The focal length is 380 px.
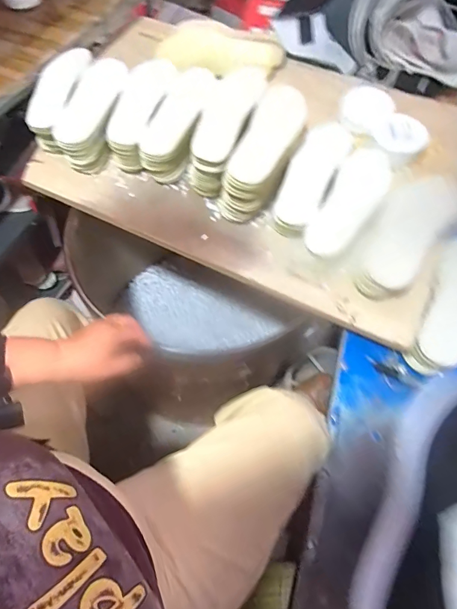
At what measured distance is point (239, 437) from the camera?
1.801ft

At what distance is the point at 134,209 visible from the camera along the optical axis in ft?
2.331

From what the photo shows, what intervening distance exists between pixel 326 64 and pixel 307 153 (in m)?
0.365

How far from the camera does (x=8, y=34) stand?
0.806 m

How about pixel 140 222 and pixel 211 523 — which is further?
pixel 140 222

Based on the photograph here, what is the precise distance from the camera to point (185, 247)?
0.686 metres

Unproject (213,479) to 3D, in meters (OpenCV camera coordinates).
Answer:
(-0.022, 0.236, 0.521)

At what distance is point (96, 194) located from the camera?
721mm

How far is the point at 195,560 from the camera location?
0.458 m

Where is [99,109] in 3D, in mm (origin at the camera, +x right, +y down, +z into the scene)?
(-244, -369, 696)

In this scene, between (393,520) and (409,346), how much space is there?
0.317m

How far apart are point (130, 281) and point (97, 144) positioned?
524mm

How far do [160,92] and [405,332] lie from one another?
62.1 cm

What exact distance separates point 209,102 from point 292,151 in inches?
7.20

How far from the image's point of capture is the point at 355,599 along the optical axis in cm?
34.7

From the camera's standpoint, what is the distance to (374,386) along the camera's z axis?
2.093 feet

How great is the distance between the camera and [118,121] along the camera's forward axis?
678 mm

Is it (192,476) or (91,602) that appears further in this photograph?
(192,476)

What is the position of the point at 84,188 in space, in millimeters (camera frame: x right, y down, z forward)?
(-286, -230, 731)

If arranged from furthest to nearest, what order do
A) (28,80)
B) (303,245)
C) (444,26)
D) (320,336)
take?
(320,336) > (444,26) > (28,80) > (303,245)

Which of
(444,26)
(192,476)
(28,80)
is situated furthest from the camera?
(444,26)

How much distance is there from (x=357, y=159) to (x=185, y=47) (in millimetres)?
457

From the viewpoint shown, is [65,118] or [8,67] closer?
[65,118]
